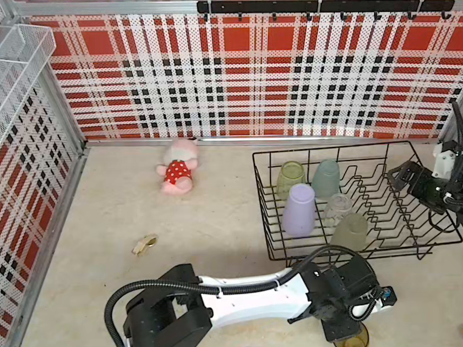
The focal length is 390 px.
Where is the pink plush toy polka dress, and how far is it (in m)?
(179, 156), 1.107 m
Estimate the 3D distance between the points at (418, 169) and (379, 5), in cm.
39.5
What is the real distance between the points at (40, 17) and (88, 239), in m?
0.575
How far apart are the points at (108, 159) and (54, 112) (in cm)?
20.1
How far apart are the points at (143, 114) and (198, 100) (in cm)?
18.4
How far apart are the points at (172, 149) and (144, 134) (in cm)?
21.7
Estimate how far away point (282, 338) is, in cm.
85.5
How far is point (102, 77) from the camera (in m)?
1.095
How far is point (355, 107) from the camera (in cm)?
120.7
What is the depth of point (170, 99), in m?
1.180
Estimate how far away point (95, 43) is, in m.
1.006
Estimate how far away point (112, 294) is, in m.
0.472
